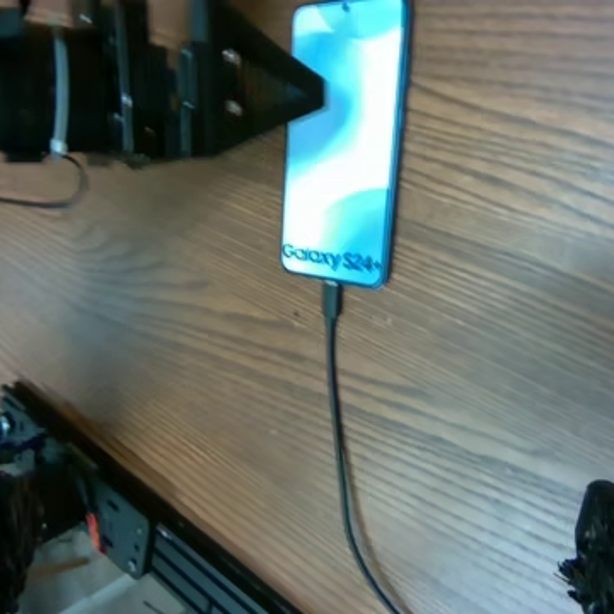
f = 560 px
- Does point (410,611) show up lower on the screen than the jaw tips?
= yes
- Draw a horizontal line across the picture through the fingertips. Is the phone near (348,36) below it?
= no
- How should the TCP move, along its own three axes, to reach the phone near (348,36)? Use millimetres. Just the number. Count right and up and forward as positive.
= [+18, +79, +265]
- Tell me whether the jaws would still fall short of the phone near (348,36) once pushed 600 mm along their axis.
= no
